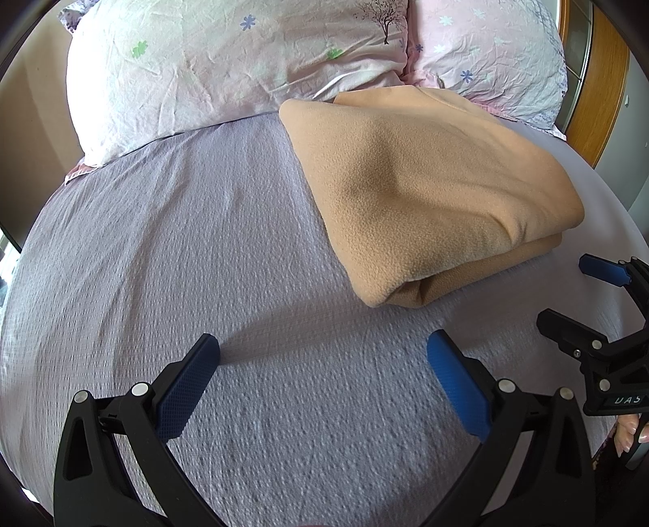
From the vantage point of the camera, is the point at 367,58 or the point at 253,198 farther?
the point at 367,58

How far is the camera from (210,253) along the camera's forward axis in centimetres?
15.3

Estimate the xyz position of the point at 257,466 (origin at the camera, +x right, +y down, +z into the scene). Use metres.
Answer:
(-0.030, 0.092, 0.084)

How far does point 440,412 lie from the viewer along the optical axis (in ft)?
0.32

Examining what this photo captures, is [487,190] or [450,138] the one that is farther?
[450,138]

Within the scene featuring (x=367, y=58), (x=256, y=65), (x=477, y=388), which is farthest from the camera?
(x=367, y=58)

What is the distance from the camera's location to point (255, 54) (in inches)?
8.21

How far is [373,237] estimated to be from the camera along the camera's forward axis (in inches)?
3.97

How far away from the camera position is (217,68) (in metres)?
0.21

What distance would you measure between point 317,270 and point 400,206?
0.06m

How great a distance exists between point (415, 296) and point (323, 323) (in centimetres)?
5.0

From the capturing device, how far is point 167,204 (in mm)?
184

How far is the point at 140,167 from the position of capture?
9.04 inches

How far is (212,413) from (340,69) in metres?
0.37

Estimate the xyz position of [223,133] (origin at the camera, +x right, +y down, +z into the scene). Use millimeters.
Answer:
(-122, -159, 261)

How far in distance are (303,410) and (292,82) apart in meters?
0.33

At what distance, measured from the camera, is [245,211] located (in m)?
0.17

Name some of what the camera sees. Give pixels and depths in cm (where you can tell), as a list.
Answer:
- tan fleece garment (426, 191): 12.1 cm
- wooden headboard (596, 81)
- lilac bed sheet (183, 243): 15.8 cm
